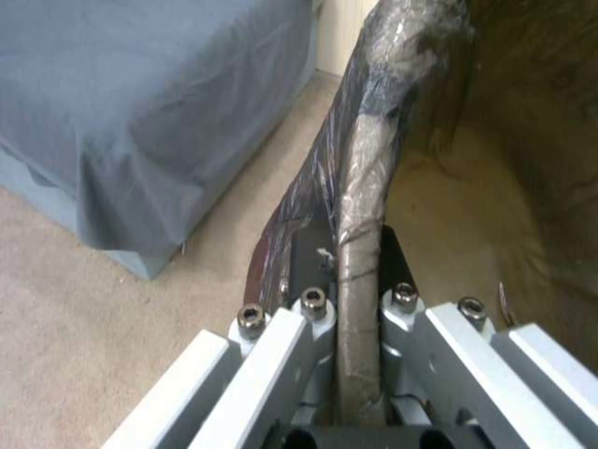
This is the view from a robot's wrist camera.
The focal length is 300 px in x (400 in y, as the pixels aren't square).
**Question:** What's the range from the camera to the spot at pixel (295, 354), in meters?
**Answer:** Approximately 0.078 meters

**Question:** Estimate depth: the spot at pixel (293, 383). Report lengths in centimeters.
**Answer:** Approximately 7.8 centimeters

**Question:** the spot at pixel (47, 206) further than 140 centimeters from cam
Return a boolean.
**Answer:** False

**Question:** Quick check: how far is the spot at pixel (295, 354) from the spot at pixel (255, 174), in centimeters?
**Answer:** Approximately 71.7 centimeters

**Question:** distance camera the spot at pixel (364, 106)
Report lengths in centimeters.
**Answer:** Approximately 10.2 centimeters

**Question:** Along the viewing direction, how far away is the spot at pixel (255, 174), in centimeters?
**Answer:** Approximately 77.6 centimeters

